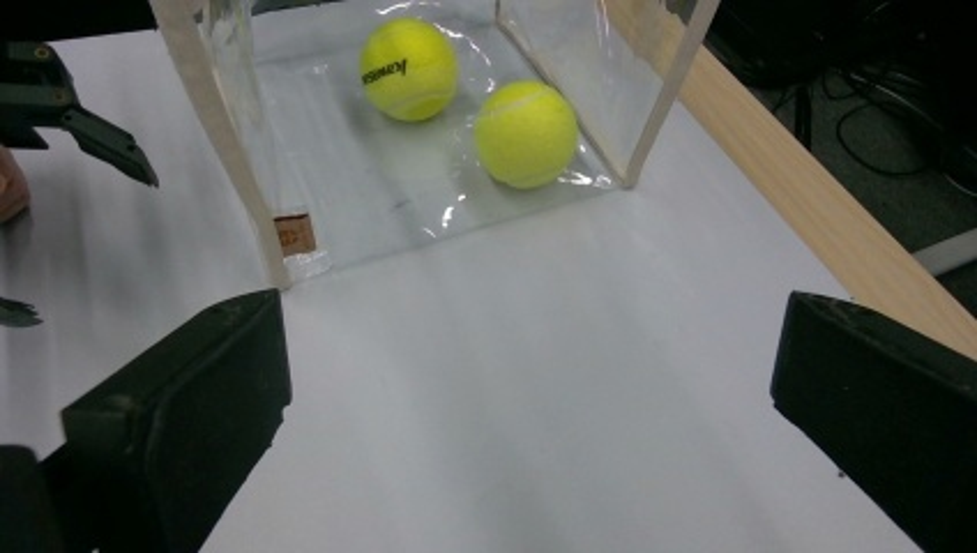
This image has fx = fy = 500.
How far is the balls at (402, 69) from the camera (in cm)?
34.0
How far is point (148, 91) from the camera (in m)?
0.359
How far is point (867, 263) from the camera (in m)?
0.368
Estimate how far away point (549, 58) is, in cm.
41.8
